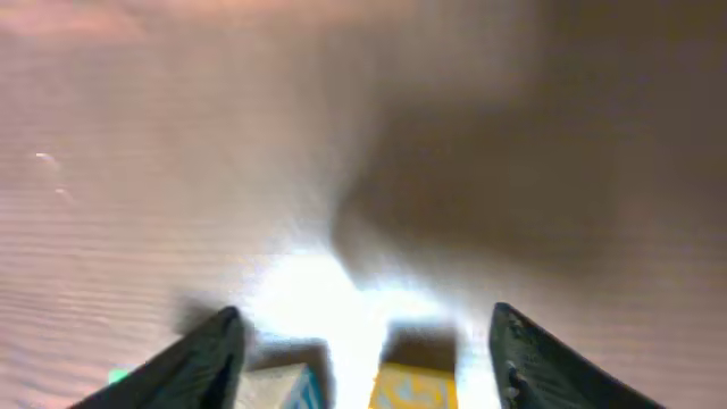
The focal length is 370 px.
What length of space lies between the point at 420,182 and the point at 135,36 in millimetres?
130

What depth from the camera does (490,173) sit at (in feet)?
0.415

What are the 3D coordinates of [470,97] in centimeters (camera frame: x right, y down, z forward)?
(3.8, -3.6, 12.7)

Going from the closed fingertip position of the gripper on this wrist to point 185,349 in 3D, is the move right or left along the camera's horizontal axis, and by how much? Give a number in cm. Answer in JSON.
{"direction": "left", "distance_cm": 3.3}

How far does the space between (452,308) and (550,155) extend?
0.204 feet

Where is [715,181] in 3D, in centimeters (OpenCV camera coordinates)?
(11.1, -0.7, 11.4)

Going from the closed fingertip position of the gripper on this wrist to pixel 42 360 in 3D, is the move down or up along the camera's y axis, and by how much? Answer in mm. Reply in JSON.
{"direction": "down", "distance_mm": 37}

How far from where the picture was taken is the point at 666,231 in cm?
11.7

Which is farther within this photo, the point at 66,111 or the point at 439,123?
the point at 66,111

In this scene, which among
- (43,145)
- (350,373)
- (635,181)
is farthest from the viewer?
(43,145)

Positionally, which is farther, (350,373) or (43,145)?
(43,145)

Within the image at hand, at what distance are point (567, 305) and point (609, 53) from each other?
0.084 meters

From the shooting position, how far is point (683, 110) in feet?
0.377

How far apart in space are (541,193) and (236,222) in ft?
0.368

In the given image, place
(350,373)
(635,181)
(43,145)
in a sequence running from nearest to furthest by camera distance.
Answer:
(635,181) → (350,373) → (43,145)

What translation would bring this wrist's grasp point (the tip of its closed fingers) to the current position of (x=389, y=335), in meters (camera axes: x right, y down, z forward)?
(0.011, 0.014, 0.041)

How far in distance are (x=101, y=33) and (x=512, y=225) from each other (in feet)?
0.592

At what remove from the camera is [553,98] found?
0.122 meters

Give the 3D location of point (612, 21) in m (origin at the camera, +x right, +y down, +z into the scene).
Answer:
(0.081, -0.058, 0.117)

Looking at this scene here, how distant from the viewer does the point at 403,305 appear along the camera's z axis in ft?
0.441

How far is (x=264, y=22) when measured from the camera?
139mm

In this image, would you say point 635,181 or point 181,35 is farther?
point 181,35

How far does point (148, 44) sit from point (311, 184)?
0.090 metres

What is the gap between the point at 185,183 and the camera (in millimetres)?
149

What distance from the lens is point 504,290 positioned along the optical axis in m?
0.128

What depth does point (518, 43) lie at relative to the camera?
123mm

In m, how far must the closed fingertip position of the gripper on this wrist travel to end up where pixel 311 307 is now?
0.050
